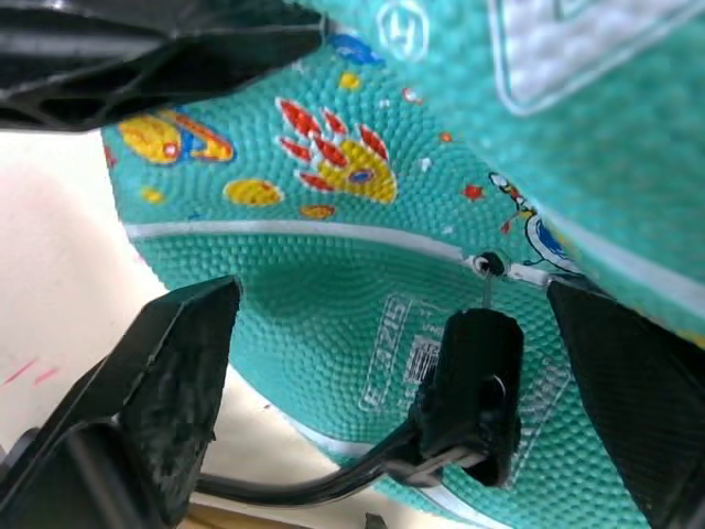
Q: The point at (371, 229) is how far from the camera, in centimetres?
A: 11.3cm.
Q: The point at (393, 139) — depth, in centimetres?
A: 9.2cm.
Q: Between the point at (270, 144) and the point at (25, 376), which is nearer the lens?
A: The point at (270, 144).
